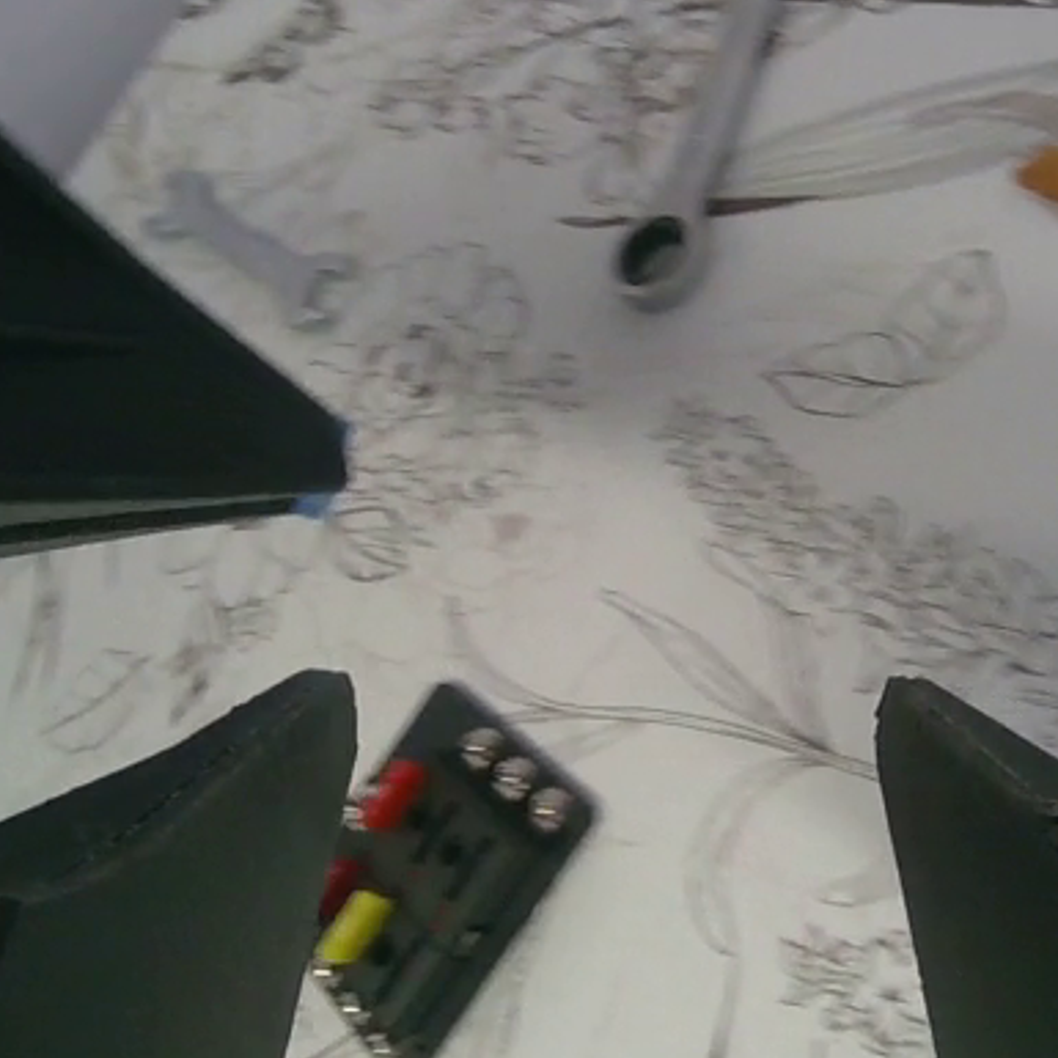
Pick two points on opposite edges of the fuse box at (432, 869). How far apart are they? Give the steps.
Real size: about 8.4 cm
Opposite edges: (338, 1008), (523, 738)
Apparent size = sqrt((523 - 338)^2 + (1008 - 738)^2) = 327 px
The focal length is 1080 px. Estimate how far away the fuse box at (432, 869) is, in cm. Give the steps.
Distance = focal length * real size / apparent size = 1080 * 8.4 / 327 = 27.7 cm
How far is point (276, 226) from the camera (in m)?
0.476
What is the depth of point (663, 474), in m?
0.310
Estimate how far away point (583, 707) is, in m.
0.292
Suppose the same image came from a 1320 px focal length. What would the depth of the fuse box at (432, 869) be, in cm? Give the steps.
Distance = focal length * real size / apparent size = 1320 * 8.4 / 327 = 33.9 cm
